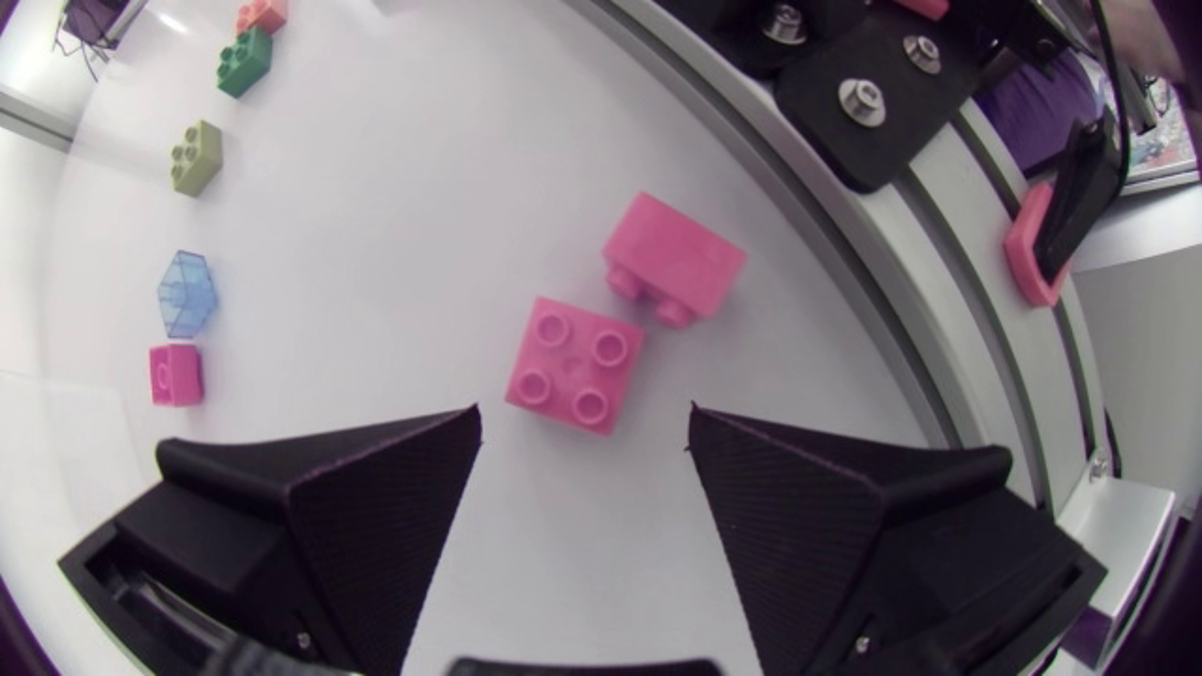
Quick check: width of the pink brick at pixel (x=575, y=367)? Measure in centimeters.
3.2 cm
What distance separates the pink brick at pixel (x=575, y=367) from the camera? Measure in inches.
4.7 in
